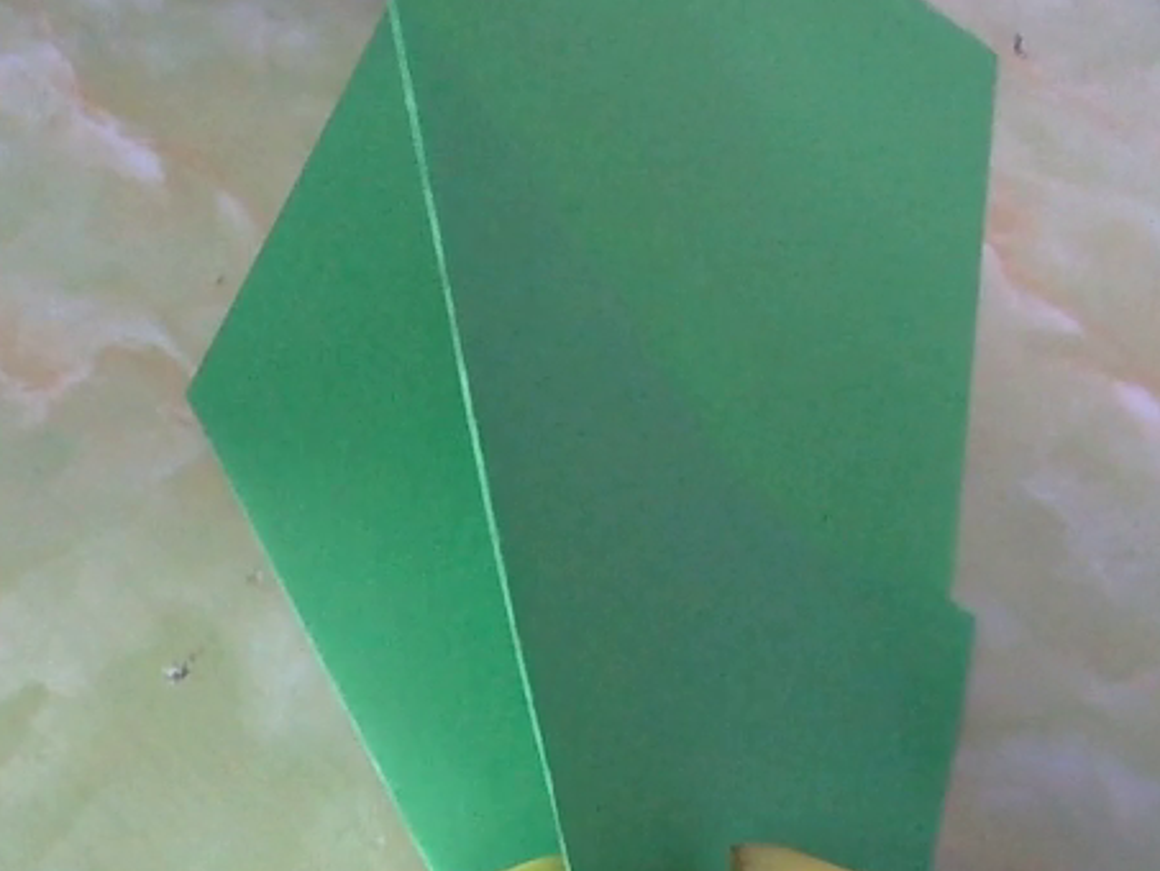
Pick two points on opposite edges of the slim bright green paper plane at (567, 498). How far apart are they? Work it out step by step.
Actual size ≈ 9.2 cm
Opposite edges: (238, 485), (957, 515)
Apparent size = √((957 - 238)² + (515 - 485)²) = 720 px
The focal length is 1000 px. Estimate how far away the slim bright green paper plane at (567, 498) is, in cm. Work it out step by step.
Depth = focal length · actual size / apparent size = 1000 · 9.2 / 720 = 12.8 cm
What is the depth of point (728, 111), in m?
0.155
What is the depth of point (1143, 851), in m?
0.114
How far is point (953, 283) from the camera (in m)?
0.146
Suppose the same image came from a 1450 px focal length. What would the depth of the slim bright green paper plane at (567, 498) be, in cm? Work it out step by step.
Depth = focal length · actual size / apparent size = 1450 · 9.2 / 720 = 18.5 cm
